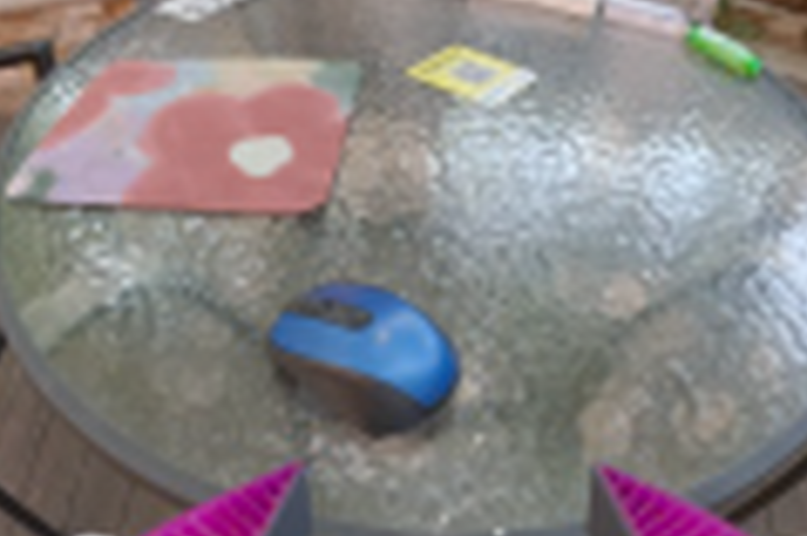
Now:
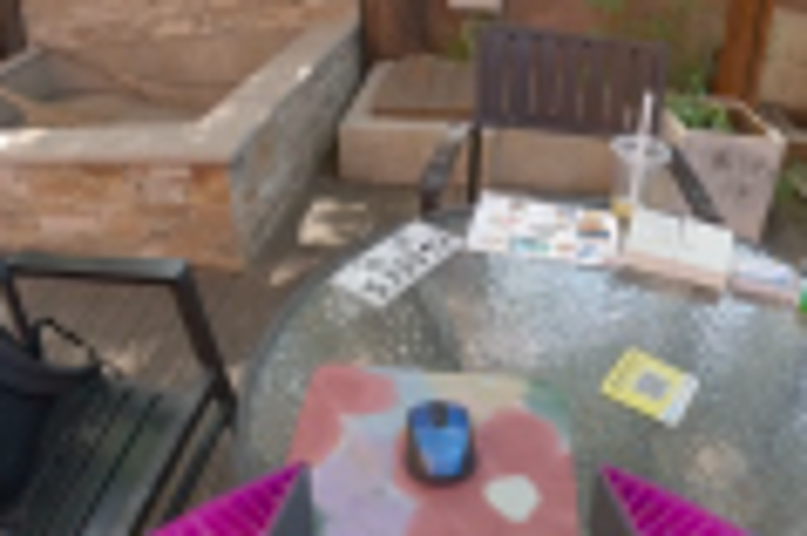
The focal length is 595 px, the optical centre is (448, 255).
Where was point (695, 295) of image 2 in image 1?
[555, 21]
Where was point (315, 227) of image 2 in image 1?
hidden
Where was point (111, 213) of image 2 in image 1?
hidden
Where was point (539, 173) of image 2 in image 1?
hidden
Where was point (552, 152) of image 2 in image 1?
out of view
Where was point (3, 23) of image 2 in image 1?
out of view
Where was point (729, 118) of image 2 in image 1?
out of view
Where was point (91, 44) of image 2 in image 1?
out of view
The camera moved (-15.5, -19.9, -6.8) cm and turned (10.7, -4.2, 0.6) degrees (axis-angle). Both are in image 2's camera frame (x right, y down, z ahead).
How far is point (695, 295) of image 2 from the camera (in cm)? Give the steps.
In image 1: (555, 21)
Lens distortion: too large to triangulate
Estimated depth ≈ 71.6 cm
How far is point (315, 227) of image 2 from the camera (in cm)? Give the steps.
In image 1: hidden, so can't triangulate
Estimated depth ≈ 225.1 cm
